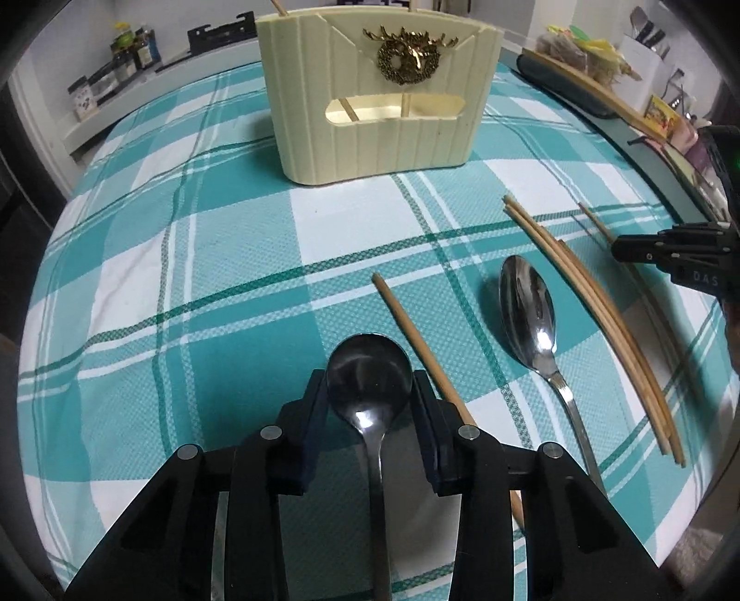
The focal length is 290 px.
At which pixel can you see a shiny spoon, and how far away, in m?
[531,309], 0.127 m

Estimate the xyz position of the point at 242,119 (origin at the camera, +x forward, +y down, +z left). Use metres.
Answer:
(0.253, -0.214, 0.143)

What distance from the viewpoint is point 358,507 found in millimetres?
104

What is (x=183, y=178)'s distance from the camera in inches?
7.95

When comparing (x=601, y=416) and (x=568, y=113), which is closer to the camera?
(x=601, y=416)

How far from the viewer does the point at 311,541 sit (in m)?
0.094

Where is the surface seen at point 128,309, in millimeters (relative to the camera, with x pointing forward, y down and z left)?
(143, 3, 161)

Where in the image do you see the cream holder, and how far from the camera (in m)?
(374, 134), 0.165 m

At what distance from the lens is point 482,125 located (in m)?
0.256

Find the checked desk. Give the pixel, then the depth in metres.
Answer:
(231, 258), 0.162 metres

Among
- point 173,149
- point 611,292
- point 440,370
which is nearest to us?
point 440,370

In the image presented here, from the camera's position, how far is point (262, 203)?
184 millimetres

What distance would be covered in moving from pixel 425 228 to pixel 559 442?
0.496 feet

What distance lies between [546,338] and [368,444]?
0.103 meters

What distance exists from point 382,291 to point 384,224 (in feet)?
0.160

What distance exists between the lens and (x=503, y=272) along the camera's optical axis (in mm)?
135

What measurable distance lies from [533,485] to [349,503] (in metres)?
0.081

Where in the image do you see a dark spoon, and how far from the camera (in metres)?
(370,375), 0.104 metres

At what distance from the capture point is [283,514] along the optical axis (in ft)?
0.328

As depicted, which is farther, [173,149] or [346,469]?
[173,149]

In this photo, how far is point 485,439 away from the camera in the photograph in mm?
71
